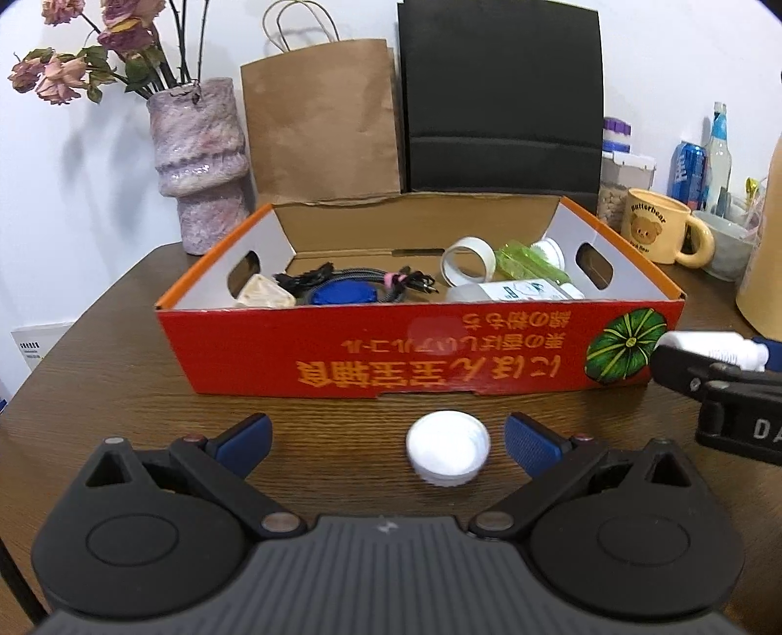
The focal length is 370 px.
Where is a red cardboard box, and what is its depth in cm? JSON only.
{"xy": [342, 352], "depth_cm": 19.7}
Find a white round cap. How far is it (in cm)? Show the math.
Pixel: (447, 455)
Edge pixels: (405, 449), (490, 449)
Size in pixels = 490 - 405 = 85 px
Physical size ≈ 4.2 cm
Depth = focal length × physical size / size in pixels = 370 × 4.2 / 85 = 18.3 cm
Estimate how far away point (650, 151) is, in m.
0.47
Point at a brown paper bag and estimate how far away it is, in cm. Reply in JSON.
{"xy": [323, 122], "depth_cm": 41.0}
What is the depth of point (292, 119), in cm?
41.2
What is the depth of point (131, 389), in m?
0.24
